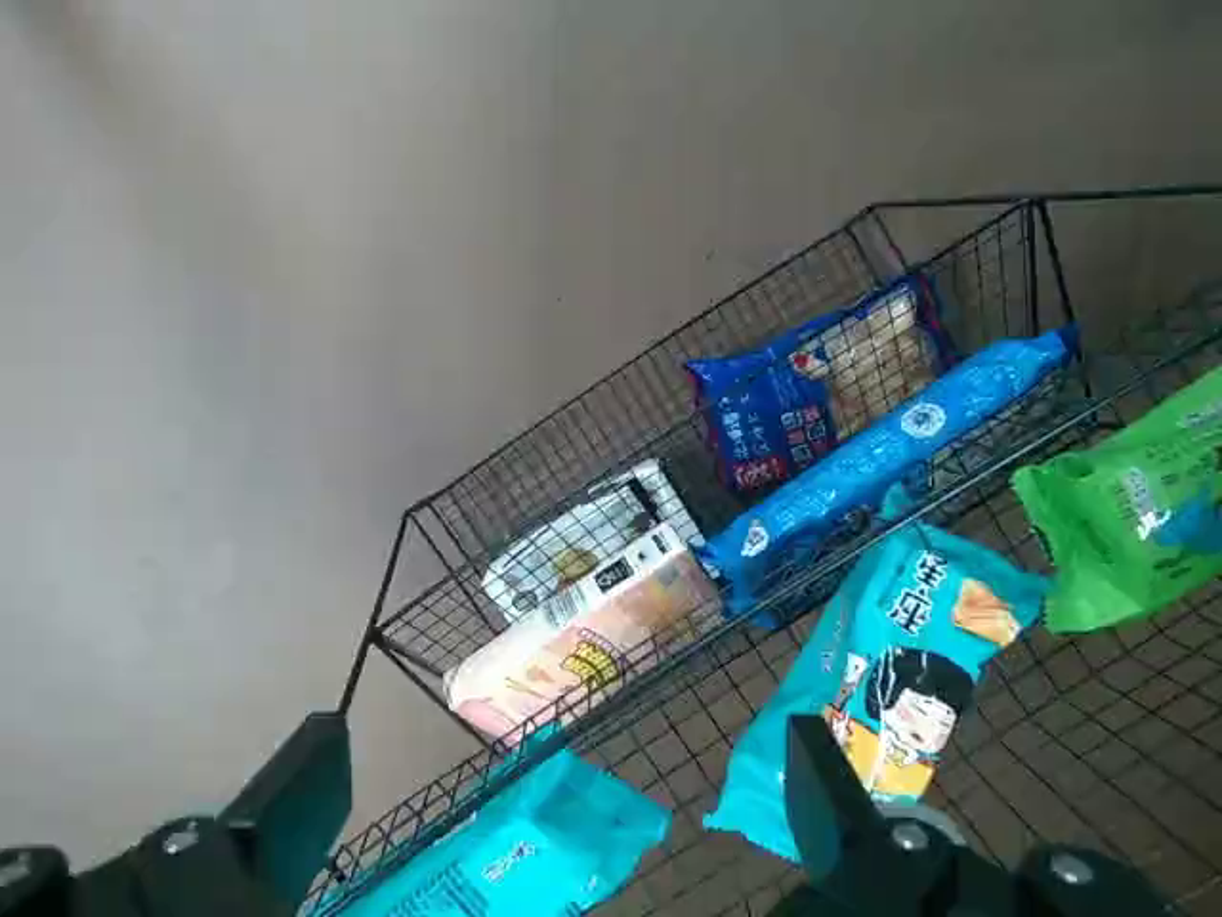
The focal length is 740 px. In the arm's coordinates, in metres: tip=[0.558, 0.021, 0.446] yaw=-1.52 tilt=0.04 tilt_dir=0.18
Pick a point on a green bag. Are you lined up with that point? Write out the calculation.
Green bag: at (1127, 511)
Where the gripper would land: (606, 497)
Gap right in the image ≈ 0.150 m
Gap up in the image ≈ 0.036 m
Image right, in the arm's axes = (cos(yaw), sin(yaw)) = (cos(-1.52), sin(-1.52)) = (0.051, -0.999)
Image up, in the arm's axes = (-sin(yaw), cos(yaw)) = (0.999, 0.051)
Move = gap right × image right + gap up × image up = 0.150 × (0.051, -0.999) + 0.036 × (0.999, 0.051) = (0.044, -0.148) m
Target = tip + move = (0.558, 0.021) + (0.044, -0.148) = (0.602, -0.127) m
Distance to move = √(0.044² + (-0.148)²) = 0.154 m
Lined up (within 0.02 m)? 0.154 ≥ 0.02, so no
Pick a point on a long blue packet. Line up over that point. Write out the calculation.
Long blue packet: at (778, 533)
Where the gripper would land: (606, 497)
Gap right in the image ≈ 0.092 m
Gap up in the image ≈ 0.000 m
Image right, in the arm's axes = (cos(yaw), sin(yaw)) = (cos(-1.52), sin(-1.52)) = (0.051, -0.999)
Image up, in the arm's axes = (-sin(yaw), cos(yaw)) = (0.999, 0.051)
Move = gap right × image right + gap up × image up = 0.092 × (0.051, -0.999) + 0.000 × (0.999, 0.051) = (0.005, -0.092) m
Target = tip + move = (0.558, 0.021) + (0.005, -0.092) = (0.563, -0.071) m
Distance to move = √(0.005² + (-0.092)²) = 0.092 m
Already lined up (within 0.02 m)? 0.092 ≥ 0.02, so no
